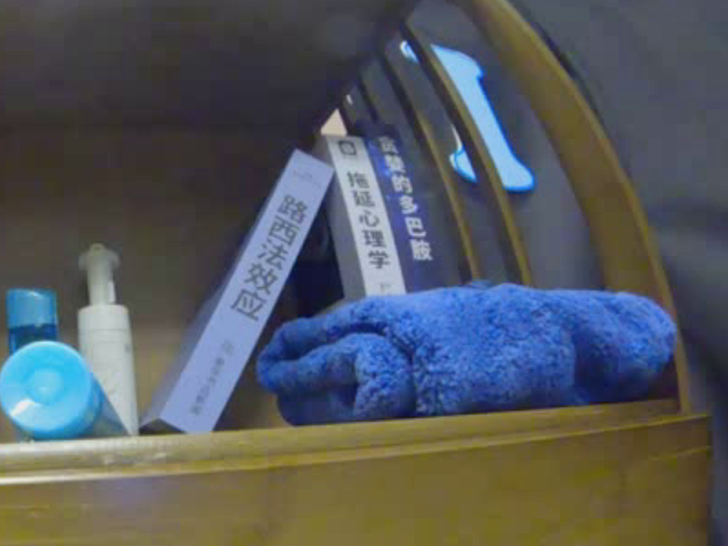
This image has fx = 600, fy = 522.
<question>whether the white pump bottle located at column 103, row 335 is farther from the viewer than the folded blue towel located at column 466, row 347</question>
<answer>Yes</answer>
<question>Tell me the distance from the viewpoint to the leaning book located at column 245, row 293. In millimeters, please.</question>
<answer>Approx. 417mm</answer>
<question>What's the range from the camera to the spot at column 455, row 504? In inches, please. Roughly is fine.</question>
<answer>Approx. 8in</answer>
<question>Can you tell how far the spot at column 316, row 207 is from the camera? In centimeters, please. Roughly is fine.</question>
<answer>Approx. 47cm</answer>
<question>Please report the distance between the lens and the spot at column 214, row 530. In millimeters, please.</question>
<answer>Approx. 146mm</answer>
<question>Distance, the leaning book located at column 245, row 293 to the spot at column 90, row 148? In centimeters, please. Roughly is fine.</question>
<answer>Approx. 31cm</answer>
